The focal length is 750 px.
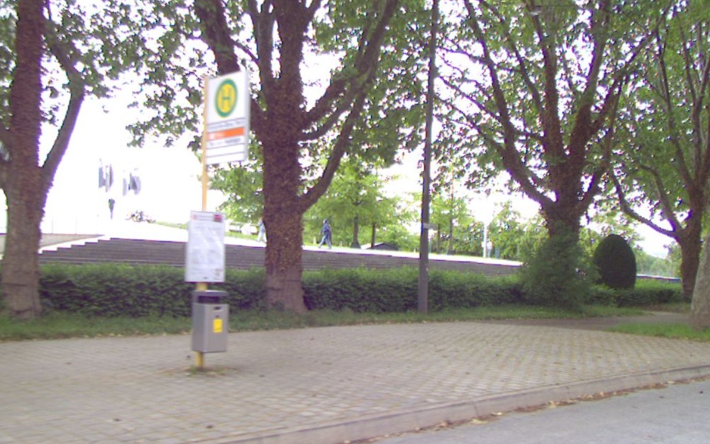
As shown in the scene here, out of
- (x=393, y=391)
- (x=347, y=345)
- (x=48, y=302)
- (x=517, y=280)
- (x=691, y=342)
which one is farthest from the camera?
(x=517, y=280)

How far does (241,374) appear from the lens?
28.1 feet

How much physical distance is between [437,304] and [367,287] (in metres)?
3.46

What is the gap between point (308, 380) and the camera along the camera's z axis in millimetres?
8457

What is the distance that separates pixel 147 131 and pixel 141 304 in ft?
30.4

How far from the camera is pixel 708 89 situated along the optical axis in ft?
128

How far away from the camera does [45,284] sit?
14153 millimetres

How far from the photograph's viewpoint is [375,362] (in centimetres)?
1009

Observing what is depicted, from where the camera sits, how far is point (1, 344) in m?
10.6

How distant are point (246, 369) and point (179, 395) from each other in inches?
77.4

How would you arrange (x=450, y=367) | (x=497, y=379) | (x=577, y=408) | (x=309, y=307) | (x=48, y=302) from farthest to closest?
1. (x=309, y=307)
2. (x=48, y=302)
3. (x=450, y=367)
4. (x=497, y=379)
5. (x=577, y=408)

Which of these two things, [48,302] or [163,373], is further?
[48,302]

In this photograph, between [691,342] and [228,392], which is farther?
[691,342]

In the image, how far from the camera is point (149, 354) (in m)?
9.87

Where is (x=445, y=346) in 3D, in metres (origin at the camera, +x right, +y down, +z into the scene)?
(1.45, 1.96, 12.46)

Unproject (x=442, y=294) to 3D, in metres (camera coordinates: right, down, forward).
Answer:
(2.71, 2.22, 24.10)

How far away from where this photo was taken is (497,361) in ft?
35.8

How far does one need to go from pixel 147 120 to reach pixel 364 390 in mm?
17363

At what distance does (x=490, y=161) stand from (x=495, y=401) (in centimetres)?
2634

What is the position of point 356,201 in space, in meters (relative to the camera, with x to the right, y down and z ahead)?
(0.00, -1.41, 53.97)

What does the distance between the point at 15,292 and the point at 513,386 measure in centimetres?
887

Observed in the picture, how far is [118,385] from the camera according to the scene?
7341 mm

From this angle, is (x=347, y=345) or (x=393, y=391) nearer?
(x=393, y=391)
